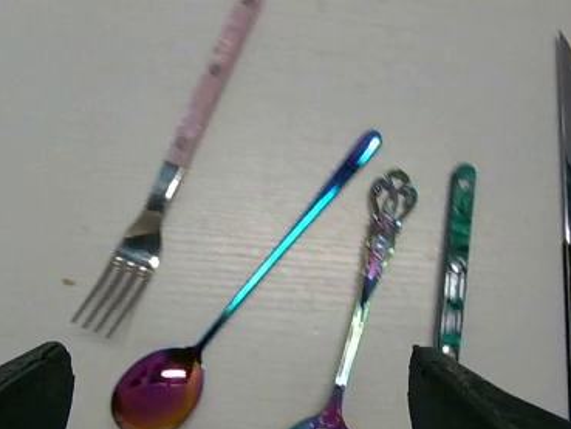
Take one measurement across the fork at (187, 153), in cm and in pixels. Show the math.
True size ≈ 18.0 cm
Endpoints: (95, 332), (242, 47)
Apparent size = √((242 − 95)² + (332 − 47)²) = 321 px
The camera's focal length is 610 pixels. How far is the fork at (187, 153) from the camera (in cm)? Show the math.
Depth = focal length × true size / apparent size = 610 × 18.0 / 321 = 34.2 cm
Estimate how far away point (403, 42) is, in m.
0.35
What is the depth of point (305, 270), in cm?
33.0
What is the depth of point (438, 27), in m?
0.35
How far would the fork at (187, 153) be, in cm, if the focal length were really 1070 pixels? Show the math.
Depth = focal length × true size / apparent size = 1070 × 18.0 / 321 = 60.0 cm
